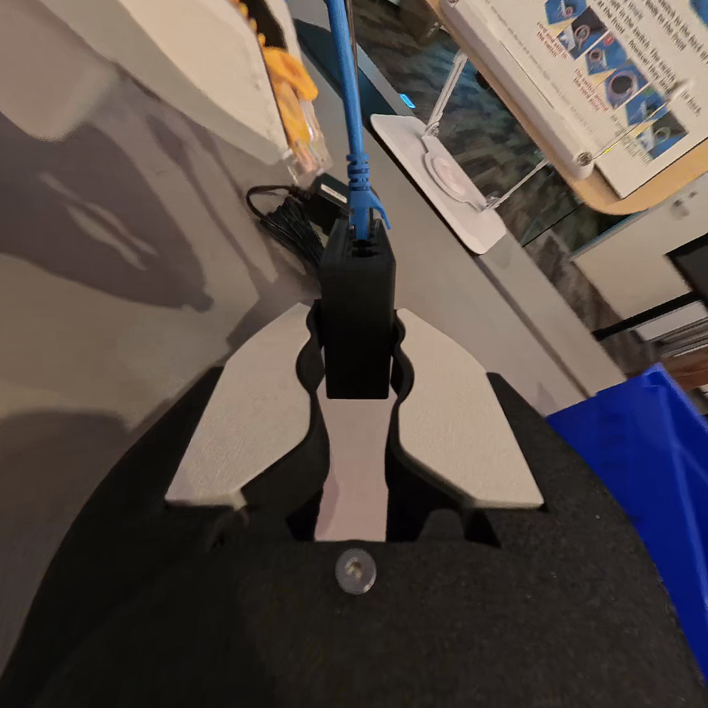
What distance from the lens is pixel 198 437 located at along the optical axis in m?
0.074

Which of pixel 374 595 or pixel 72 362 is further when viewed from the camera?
pixel 72 362

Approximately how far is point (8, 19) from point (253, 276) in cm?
15.0

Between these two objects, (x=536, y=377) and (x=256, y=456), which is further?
(x=536, y=377)

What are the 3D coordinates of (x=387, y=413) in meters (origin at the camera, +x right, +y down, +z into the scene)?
(0.022, 0.038, 0.227)

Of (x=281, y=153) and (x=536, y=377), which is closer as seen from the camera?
(x=281, y=153)

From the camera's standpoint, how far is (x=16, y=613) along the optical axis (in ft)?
0.360

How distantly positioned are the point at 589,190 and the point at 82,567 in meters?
0.424

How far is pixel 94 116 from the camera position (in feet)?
0.635

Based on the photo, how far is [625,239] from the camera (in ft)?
10.442

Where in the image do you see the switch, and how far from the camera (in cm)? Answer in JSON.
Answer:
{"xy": [356, 308], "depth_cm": 10.8}

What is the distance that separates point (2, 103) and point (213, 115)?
0.055 metres

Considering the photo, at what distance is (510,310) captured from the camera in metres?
0.406

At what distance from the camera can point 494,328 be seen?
1.192ft

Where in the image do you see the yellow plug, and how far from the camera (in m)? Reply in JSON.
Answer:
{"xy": [304, 138], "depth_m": 0.080}

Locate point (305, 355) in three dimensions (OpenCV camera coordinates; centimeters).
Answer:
(-1.4, 0.0, 9.9)

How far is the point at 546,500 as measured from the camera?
6.3cm

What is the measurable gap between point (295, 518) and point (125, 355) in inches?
4.31

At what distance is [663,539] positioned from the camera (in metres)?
0.177
